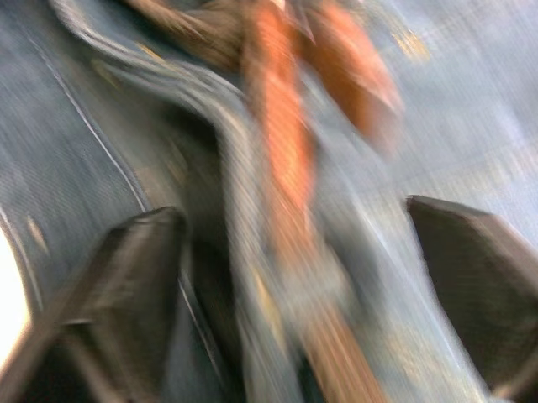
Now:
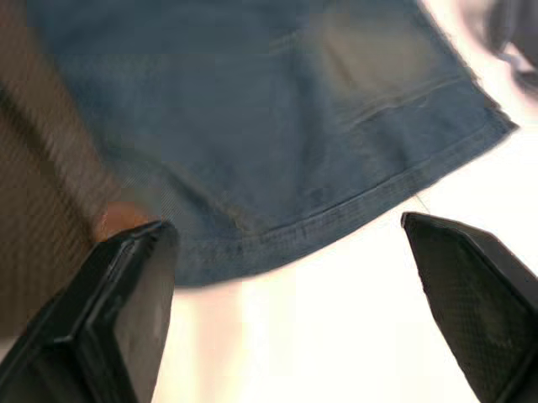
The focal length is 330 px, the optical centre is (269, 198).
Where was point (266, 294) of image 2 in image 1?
out of view
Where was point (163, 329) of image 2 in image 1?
on the gripper
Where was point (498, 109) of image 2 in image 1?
out of view
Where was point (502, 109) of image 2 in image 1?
out of view
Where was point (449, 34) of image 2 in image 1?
out of view
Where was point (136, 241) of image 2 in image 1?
on the gripper
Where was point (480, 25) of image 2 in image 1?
out of view
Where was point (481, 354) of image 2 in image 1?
on the gripper
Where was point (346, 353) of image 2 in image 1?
out of view
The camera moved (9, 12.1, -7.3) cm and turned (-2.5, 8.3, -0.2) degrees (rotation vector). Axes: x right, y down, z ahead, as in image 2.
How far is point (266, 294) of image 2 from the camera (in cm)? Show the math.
Match in image 1: out of view, so can't triangulate
Estimated depth: about 18.4 cm
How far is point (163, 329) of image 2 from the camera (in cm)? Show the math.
Match in image 1: it moves with the camera, so can't triangulate
Estimated depth: about 8.2 cm
